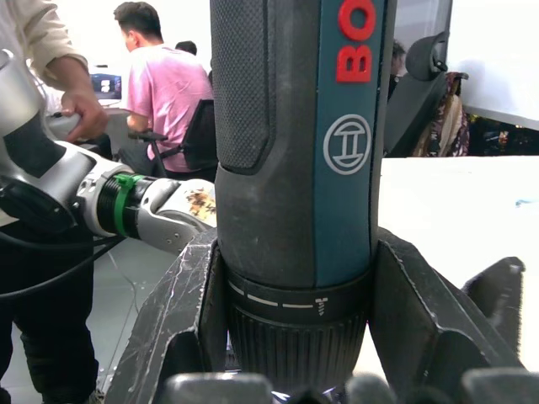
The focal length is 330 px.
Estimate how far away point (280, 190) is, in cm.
6.3
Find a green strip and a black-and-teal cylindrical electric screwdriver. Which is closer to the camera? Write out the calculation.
Green strip: pixel (128, 181), depth: about 25.9 cm
Black-and-teal cylindrical electric screwdriver: pixel (301, 76), depth: about 5.8 cm
Compare the depths: 5.8 < 25.9
Answer: black-and-teal cylindrical electric screwdriver
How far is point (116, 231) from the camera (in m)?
0.270
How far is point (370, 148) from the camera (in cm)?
6.6
